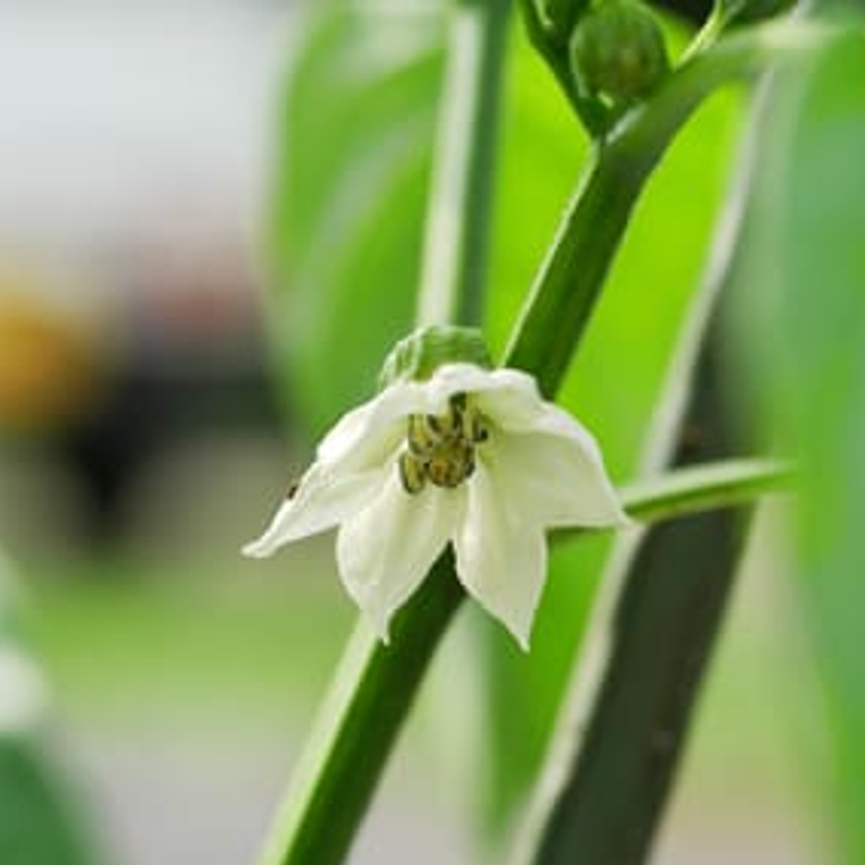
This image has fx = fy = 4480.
Estimate how far from the lens the white flower is. In cm, please.
28.5
Estimate how far from the lens the green stem located at <613, 211> is. In cm, please.
25.7
Estimate how far from the lens the white petal located at <501, 558> is. In cm, please.
28.2
Estimate how far from the lens the spot at <607, 406> is. In cm, please.
36.1
